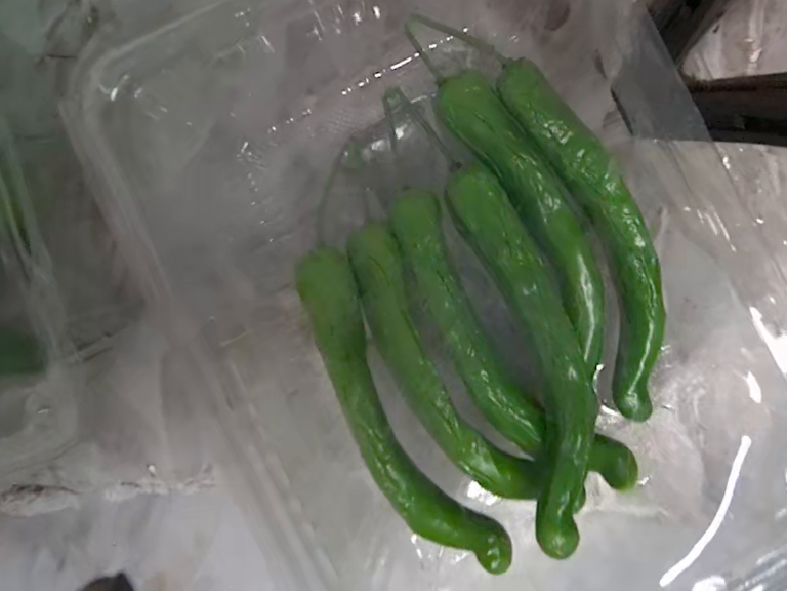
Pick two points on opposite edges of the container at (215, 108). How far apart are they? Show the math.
Actual size ≈ 18.9 cm
Opposite edges: (230, 444), (735, 186)
Size in the image = sqrt((735 - 230)^2 + (444 - 186)^2) = 567 px
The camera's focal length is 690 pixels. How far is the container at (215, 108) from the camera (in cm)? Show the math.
Depth = focal length * actual size / size in the image = 690 * 18.9 / 567 = 23.0 cm
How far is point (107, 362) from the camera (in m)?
0.24
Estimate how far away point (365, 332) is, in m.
0.21
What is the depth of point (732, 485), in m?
0.23
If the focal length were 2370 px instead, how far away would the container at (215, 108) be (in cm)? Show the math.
Depth = focal length * actual size / size in the image = 2370 * 18.9 / 567 = 79.0 cm
